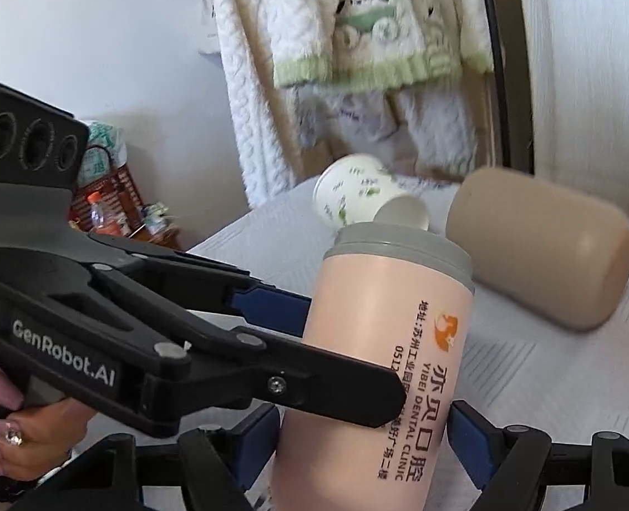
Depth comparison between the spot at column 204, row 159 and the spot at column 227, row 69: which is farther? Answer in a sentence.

Comparing the spot at column 204, row 159 with the spot at column 227, row 69, the object at greater depth is the spot at column 204, row 159.

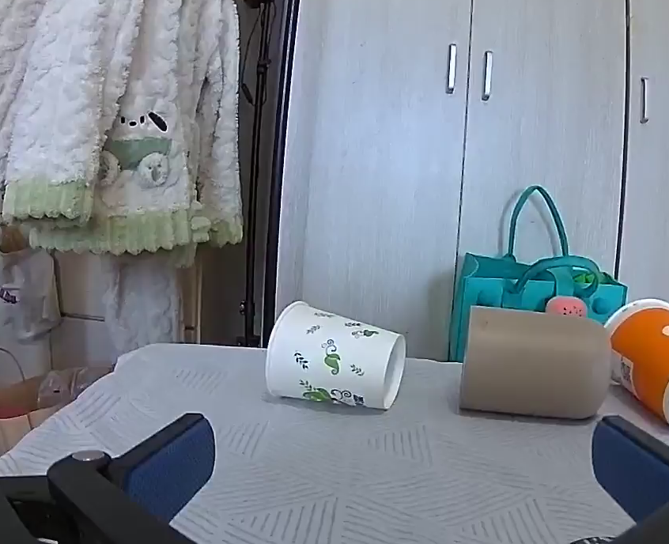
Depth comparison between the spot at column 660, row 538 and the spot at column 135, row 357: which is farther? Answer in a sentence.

Comparing the spot at column 660, row 538 with the spot at column 135, row 357, the object at greater depth is the spot at column 135, row 357.

